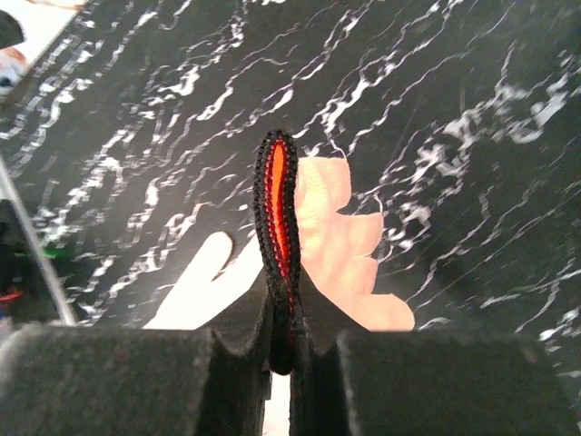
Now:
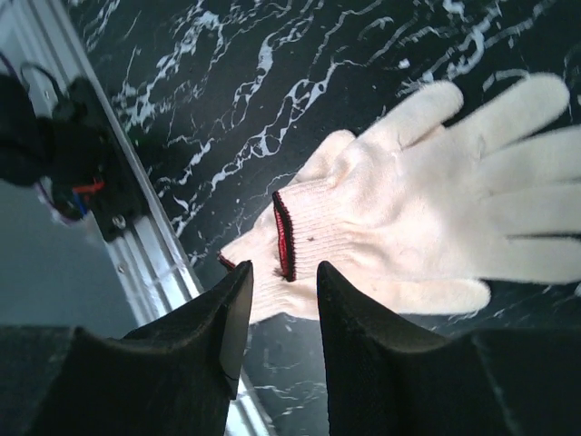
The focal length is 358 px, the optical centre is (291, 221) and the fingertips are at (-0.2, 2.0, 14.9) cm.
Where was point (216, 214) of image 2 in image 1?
[114, 317]
